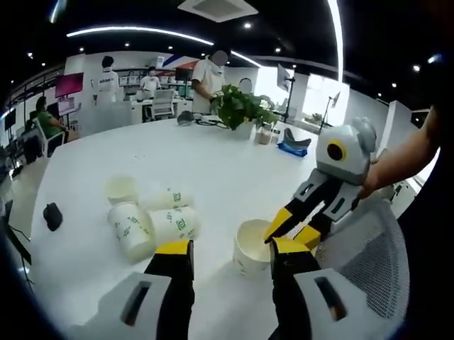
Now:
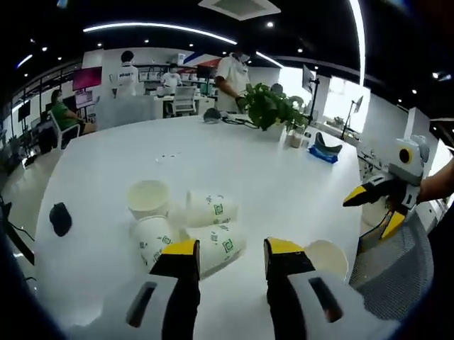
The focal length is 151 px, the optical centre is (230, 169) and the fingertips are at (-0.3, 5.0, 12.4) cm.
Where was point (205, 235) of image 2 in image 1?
[163, 216]
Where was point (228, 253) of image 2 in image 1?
[181, 230]
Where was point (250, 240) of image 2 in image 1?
[208, 223]
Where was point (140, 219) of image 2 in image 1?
[115, 205]
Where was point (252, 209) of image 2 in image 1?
[213, 199]
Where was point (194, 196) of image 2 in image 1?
[158, 187]
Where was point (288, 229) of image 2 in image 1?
[245, 215]
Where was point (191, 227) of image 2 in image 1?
[154, 210]
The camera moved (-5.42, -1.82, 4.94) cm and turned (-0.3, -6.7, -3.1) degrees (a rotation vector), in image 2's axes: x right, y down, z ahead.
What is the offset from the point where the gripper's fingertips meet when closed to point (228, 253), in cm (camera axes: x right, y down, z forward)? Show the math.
In image 1: (181, 230)
Lens distortion: too large to triangulate
Depth ≈ 18.2 cm
Right of the camera ≈ -0.3 cm
Down from the camera ≈ 11.3 cm
From the fingertips = (right, down, depth) - fingertips = (-0.3, 11.3, 18.2) - (-0.3, 5.0, 12.4) = (0.0, 6.3, 5.8) cm
Would closing now pinch that exact spot? no
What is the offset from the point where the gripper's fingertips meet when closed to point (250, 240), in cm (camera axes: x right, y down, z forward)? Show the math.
In image 1: (208, 223)
Lens distortion: too large to triangulate
Depth ≈ 25.5 cm
Right of the camera ≈ 3.8 cm
Down from the camera ≈ 13.1 cm
From the fingertips = (right, down, depth) - fingertips = (3.8, 13.1, 25.5) - (-0.3, 5.0, 12.4) = (4.1, 8.1, 13.1) cm
Would closing now pinch that exact spot? no
